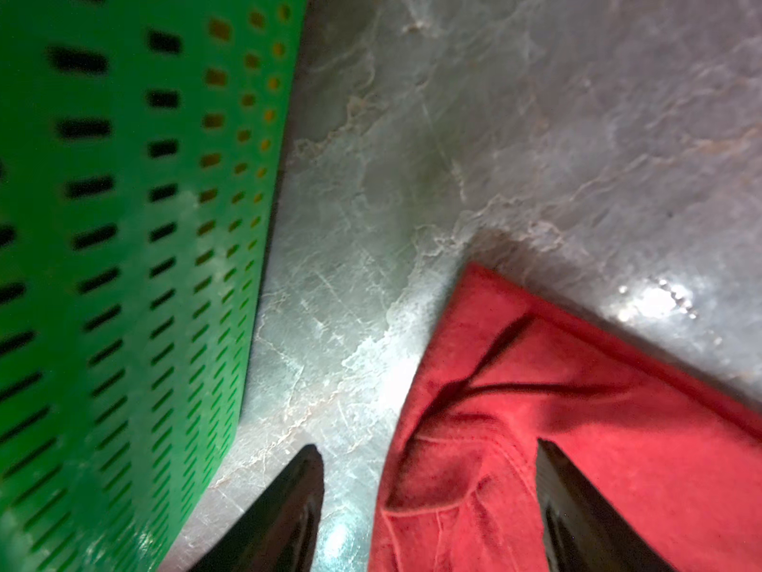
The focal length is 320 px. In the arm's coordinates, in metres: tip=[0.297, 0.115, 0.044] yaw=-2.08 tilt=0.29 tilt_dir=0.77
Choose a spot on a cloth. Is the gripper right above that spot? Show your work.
Cloth: at (735, 497)
Spot straight below the gripper: (446, 398)
Error right in the image: about 0.096 m
Error up in the image: about -0.016 m
Image right, in the arm's axes = (cos(yaw), sin(yaw)) = (cos(-2.08), sin(-2.08)) = (-0.487, -0.873)
Image up, in the arm's axes = (-sin(yaw), cos(yaw)) = (0.873, -0.487)
Move = error right * image right + error up * image up = 0.096 * (-0.487, -0.873) + (-0.016) * (0.873, -0.487) = (-0.061, -0.076) m
Target = tip + move = (0.297, 0.115) + (-0.061, -0.076) = (0.236, 0.039) m
Distance to move = sqrt((-0.061)^2 + (-0.076)^2) = 0.097 m
Lined up (within 0.02 m)? 0.097 >= 0.02, so no
